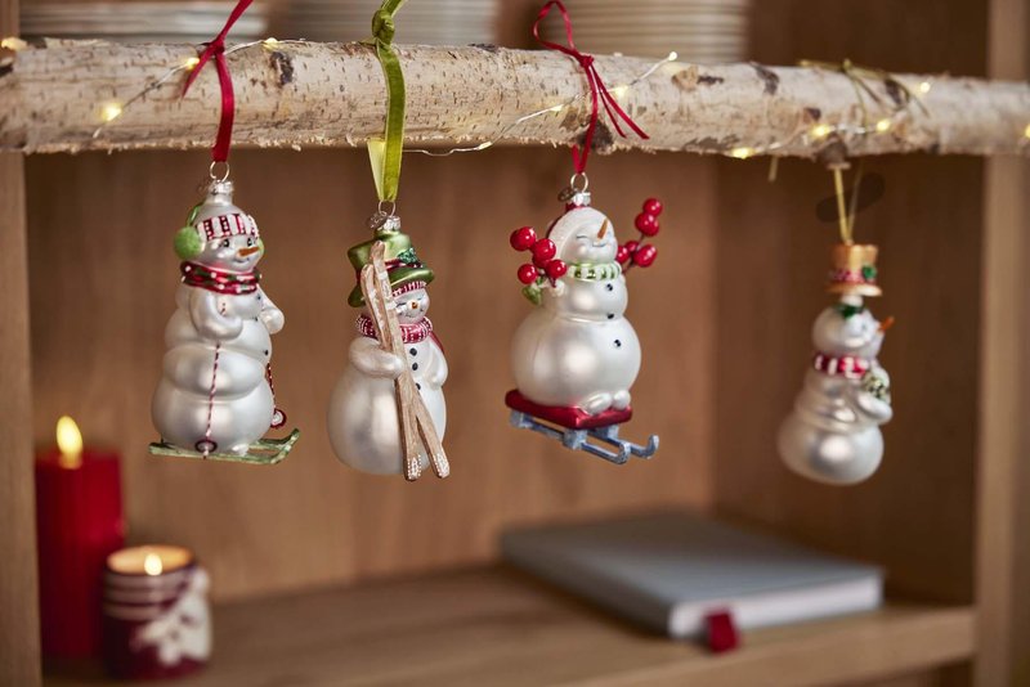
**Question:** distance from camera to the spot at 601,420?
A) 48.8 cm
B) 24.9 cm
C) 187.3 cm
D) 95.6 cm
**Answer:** D)

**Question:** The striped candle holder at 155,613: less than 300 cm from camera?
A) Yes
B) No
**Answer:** A)

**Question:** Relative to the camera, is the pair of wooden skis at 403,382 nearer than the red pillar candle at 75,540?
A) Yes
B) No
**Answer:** A)

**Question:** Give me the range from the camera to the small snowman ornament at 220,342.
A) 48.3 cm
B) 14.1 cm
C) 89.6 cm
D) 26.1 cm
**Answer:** C)

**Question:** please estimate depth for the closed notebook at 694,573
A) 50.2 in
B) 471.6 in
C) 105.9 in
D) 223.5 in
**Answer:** A)

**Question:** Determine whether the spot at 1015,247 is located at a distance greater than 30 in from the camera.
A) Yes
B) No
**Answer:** A)

